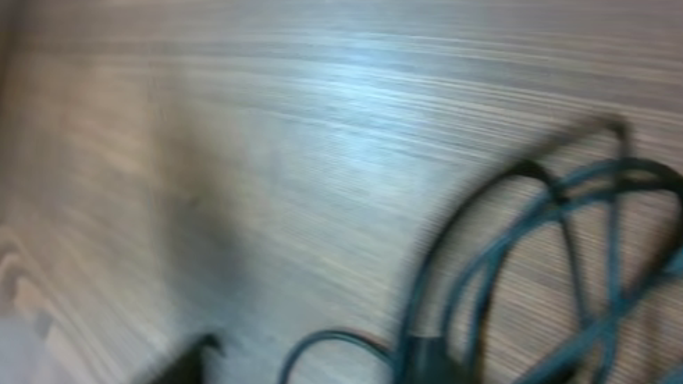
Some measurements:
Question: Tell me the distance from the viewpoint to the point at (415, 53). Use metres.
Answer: The point at (415, 53) sits about 0.301 m away.

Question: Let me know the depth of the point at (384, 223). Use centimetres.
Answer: Approximately 30.5 cm.

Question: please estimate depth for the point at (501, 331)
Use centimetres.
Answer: 25.8 cm, roughly.

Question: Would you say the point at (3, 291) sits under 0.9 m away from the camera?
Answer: Yes

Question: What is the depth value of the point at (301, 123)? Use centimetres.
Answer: Close to 35.3 cm.

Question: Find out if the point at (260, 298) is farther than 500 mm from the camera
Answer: No

